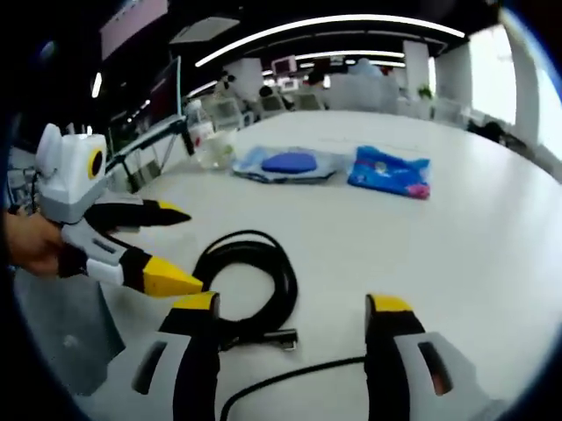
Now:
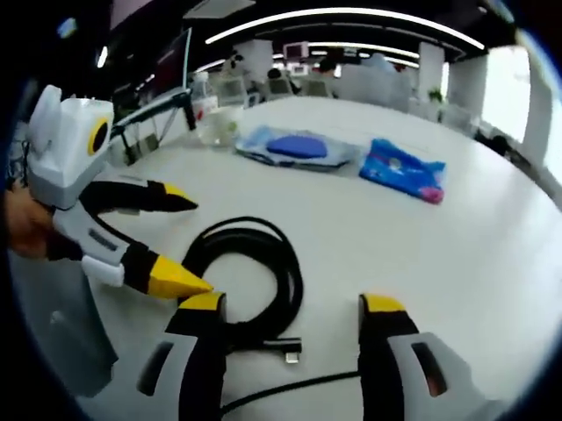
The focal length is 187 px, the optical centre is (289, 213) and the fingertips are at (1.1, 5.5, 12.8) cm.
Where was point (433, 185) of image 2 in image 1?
[419, 182]
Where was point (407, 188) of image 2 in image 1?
[394, 188]
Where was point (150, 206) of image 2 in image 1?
[148, 222]
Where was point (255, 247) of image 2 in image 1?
[254, 256]
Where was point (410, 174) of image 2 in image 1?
[396, 175]
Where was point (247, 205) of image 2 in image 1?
[245, 221]
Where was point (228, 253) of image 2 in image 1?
[231, 263]
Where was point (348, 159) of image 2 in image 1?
[336, 169]
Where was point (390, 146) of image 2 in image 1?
[375, 151]
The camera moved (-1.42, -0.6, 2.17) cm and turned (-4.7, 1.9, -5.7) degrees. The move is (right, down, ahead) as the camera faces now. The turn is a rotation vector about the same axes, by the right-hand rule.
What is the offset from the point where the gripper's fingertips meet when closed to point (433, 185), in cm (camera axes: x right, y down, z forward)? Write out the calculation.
Match in image 1: (419, 182)
Lens distortion: too large to triangulate
Estimated depth ≈ 20.5 cm
Right of the camera ≈ 20.5 cm
Down from the camera ≈ -4.0 cm
From the fingertips = (right, down, depth) - fingertips = (20.5, -4.0, 20.5) - (1.1, 5.5, 12.8) = (19.4, -9.5, 7.7) cm
If I closed now, would that point be between the fingertips? no
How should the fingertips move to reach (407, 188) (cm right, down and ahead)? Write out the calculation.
Match in image 1: (394, 188)
Lens distortion: too large to triangulate
Estimated depth ≈ 21.5 cm
Right of the camera ≈ 16.1 cm
Down from the camera ≈ -3.5 cm
From the fingertips = (right, down, depth) - fingertips = (16.1, -3.5, 21.5) - (1.1, 5.5, 12.8) = (15.0, -9.0, 8.7) cm
If I closed now, would that point be between the fingertips? no
